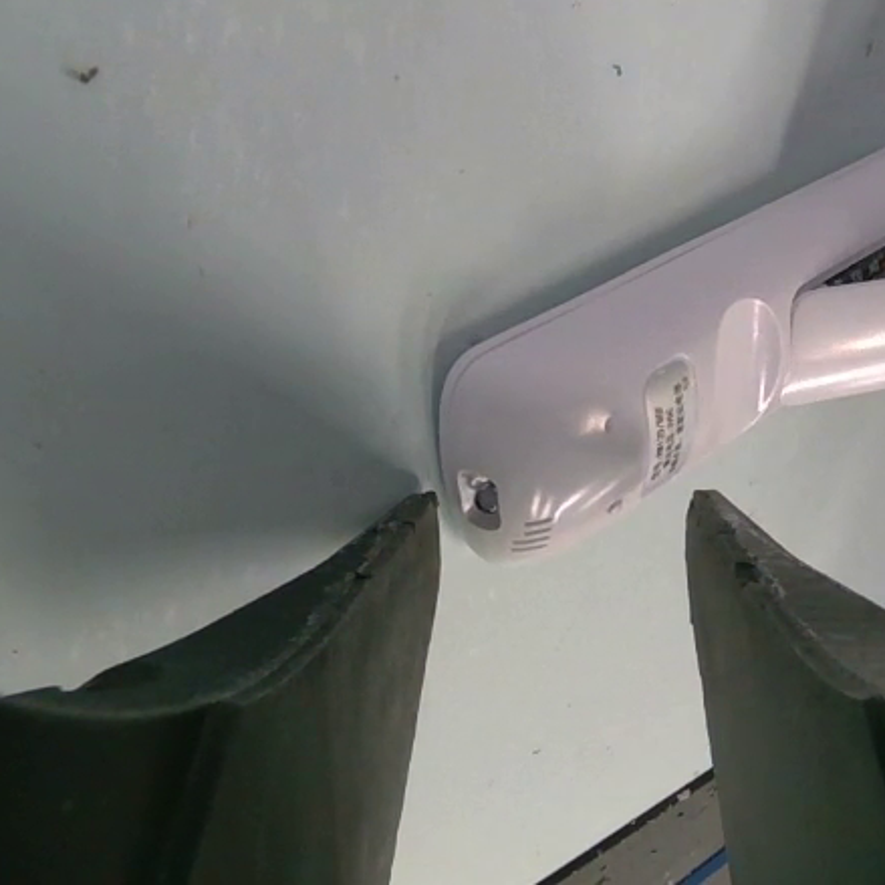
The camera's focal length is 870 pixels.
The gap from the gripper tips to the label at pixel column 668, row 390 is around 2.9 centimeters.
